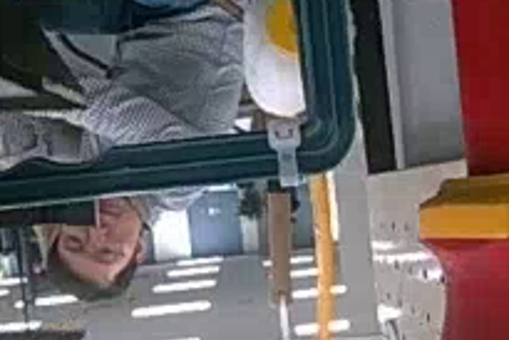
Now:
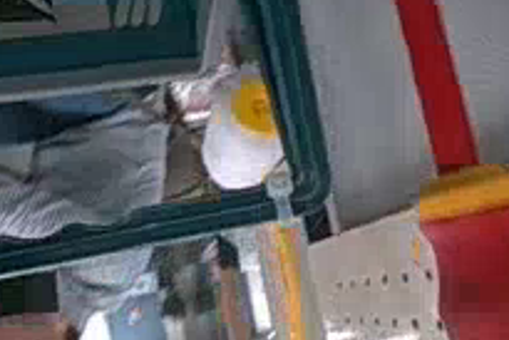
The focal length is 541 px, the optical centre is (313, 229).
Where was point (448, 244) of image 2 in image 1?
[463, 277]
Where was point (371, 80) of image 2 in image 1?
out of view
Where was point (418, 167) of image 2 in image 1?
hidden
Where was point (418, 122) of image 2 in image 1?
hidden
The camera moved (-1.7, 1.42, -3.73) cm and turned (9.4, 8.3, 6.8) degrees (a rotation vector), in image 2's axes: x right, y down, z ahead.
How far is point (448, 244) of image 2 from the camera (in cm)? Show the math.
Same point in image 1: (463, 277)
Lens distortion: small
Corrected for the turn = (463, 277) rotated by (-9.4, -8.3, -6.8) degrees = (394, 352)
Shift in y = 352 - 244 = 108 px
Pixels from centre = 352 - 229 = 123 px
Depth = (focal length * move down - pixels from centre * move ahead) / shift = (541 * 1.42 - 123 * (-3.73)) / 108 = (768.22 - (-458.79)) / 108 = 1227.01 / 108 = 11.4 cm
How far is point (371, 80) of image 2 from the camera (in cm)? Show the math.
Same point in image 1: out of view, so can't triangulate
Depth ~ 39.7 cm
